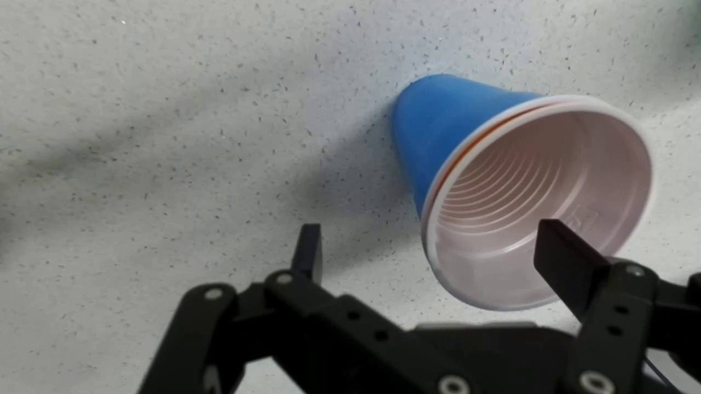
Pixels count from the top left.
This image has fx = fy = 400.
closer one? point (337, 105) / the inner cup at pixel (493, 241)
inner cup at pixel (493, 241)
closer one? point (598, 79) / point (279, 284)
point (279, 284)
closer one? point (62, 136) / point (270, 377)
point (62, 136)
